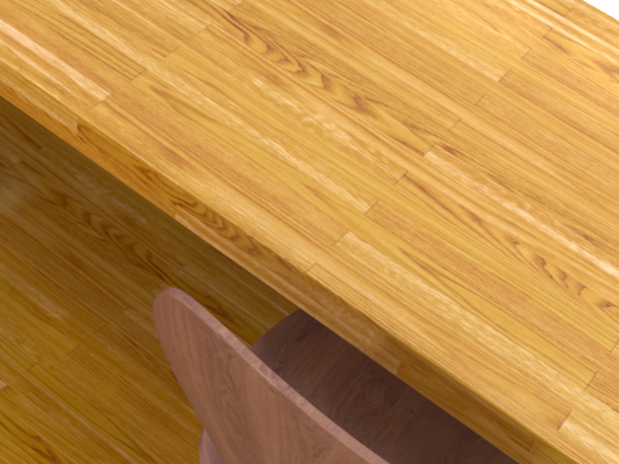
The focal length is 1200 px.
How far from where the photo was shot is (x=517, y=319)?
102 cm

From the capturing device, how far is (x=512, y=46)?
1243mm

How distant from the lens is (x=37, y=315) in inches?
65.5

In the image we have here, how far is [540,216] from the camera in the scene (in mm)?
1098

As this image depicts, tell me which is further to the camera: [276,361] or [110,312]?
[110,312]

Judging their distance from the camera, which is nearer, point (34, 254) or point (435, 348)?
point (435, 348)

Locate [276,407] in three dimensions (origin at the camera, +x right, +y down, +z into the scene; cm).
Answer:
(-2, 12, 85)

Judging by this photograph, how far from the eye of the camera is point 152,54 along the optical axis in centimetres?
115

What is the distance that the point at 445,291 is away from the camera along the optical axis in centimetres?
103

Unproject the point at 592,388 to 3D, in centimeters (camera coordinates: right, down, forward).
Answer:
(23, 13, 99)

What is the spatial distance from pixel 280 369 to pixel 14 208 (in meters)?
0.71

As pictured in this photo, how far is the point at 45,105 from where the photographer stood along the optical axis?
3.64ft

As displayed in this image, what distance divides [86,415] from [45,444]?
0.06 metres

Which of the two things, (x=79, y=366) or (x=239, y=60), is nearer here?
(x=239, y=60)

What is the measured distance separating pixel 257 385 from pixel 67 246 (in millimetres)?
947

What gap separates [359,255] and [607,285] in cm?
22

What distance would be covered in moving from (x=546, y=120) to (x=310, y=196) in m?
0.27

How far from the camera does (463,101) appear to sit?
118 centimetres

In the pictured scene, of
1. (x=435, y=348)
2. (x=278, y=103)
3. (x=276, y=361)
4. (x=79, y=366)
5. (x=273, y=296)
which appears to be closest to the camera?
(x=435, y=348)

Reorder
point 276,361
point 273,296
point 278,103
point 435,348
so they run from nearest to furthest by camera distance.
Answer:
point 435,348, point 278,103, point 276,361, point 273,296

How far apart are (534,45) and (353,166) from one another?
0.93 feet

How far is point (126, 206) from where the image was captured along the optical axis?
180 centimetres

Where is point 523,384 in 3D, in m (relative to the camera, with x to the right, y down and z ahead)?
(0.17, 0.12, 0.98)
